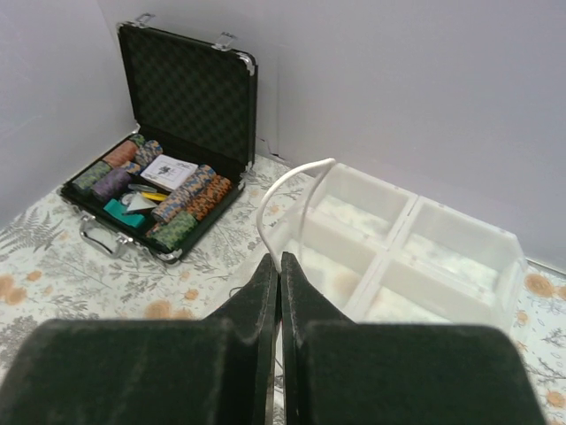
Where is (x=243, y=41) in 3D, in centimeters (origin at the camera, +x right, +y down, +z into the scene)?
(-6.5, -28.8, 56.8)

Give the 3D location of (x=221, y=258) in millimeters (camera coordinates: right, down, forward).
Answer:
(-102, 70, 576)

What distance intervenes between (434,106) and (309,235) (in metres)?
0.258

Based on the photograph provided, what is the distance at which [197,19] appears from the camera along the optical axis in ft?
1.927

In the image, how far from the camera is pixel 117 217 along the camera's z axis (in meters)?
0.600

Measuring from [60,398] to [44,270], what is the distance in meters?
0.671

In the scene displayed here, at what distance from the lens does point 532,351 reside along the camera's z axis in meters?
0.462

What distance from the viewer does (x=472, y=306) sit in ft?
1.459

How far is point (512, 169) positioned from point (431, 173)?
4.35 inches

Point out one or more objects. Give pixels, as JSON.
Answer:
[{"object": "tray", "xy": [416, 230]}, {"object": "thin white cable", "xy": [300, 168]}]

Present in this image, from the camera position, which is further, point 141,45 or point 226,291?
point 141,45

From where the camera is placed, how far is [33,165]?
2.296 feet

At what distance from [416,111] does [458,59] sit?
0.087 metres

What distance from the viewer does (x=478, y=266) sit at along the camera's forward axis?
0.543 metres

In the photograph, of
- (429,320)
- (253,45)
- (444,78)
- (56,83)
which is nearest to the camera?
(444,78)

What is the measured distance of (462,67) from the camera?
0.422 m

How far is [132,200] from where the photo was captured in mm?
629

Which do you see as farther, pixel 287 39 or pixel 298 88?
pixel 298 88
